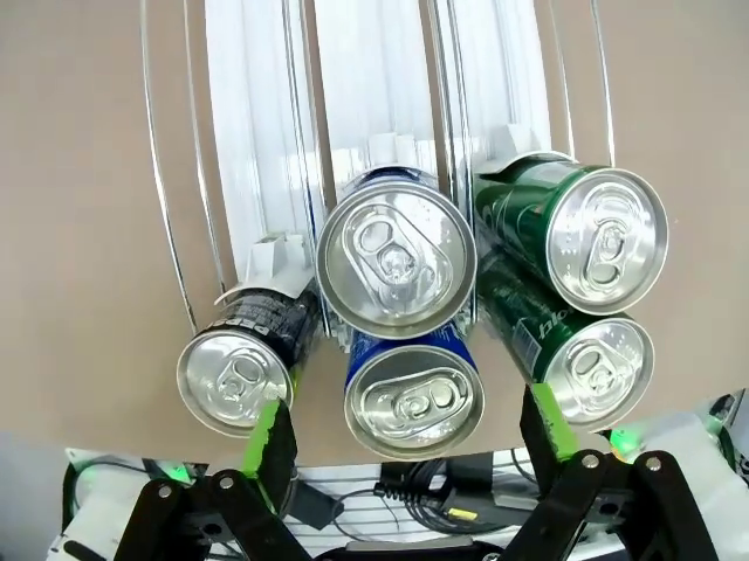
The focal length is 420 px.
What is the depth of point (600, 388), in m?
0.144
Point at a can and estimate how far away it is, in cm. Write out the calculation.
Location: (396, 248)
Edges: (345, 194), (443, 323)
Apparent span = √((443 - 345)² + (323 - 194)²) = 162 px
Real span ≈ 5.2 cm
Depth = focal length · real span / apparent span = 420 · 5.2 / 162 = 13.5 cm
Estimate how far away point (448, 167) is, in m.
0.252
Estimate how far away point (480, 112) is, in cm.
24.1
